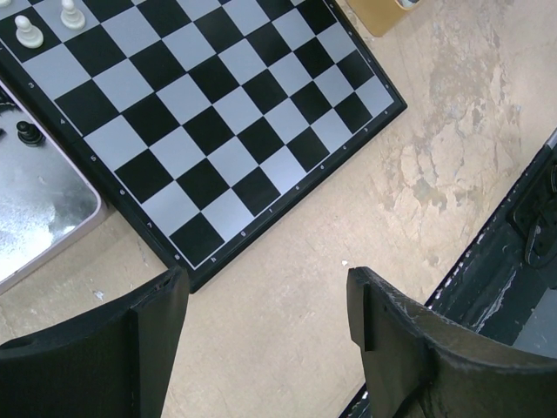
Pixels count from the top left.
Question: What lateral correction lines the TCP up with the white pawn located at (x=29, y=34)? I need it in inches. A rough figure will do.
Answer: 7 in to the left

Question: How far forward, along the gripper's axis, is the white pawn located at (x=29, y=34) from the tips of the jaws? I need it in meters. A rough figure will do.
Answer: 0.19 m

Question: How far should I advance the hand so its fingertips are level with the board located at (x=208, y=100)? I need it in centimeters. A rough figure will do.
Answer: 20 cm

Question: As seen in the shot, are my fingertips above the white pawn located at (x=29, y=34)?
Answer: No

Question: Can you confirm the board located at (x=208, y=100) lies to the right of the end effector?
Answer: No

